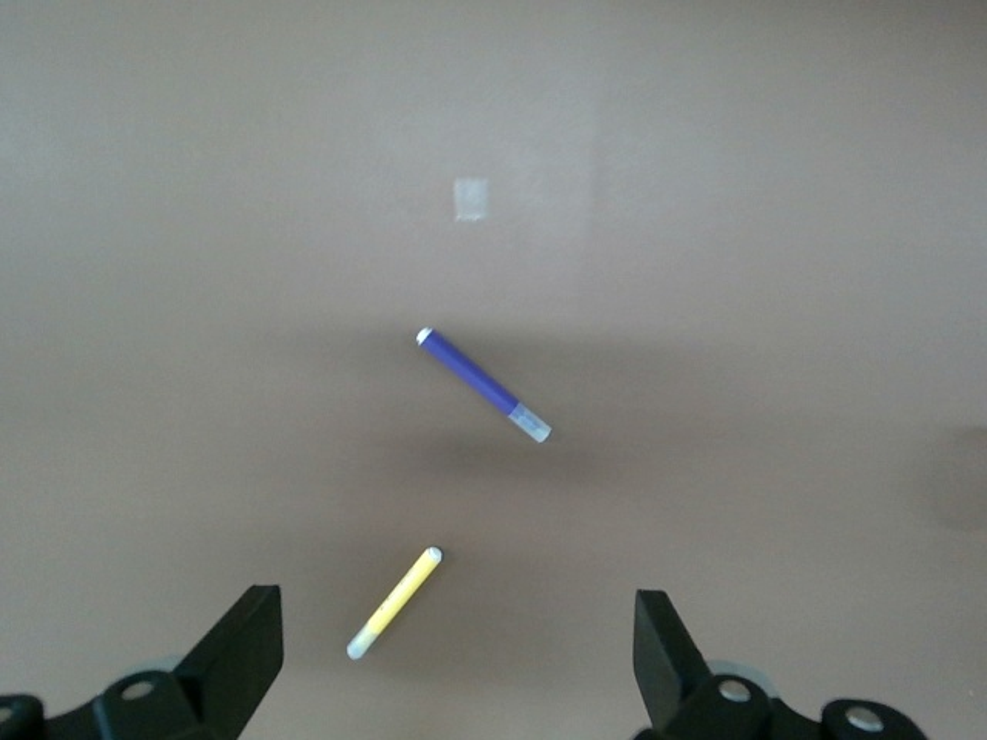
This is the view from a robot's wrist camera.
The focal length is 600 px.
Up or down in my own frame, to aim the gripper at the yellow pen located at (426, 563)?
down

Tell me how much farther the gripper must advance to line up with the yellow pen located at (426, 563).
13.6 inches

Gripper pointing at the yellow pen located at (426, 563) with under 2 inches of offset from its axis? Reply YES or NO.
NO

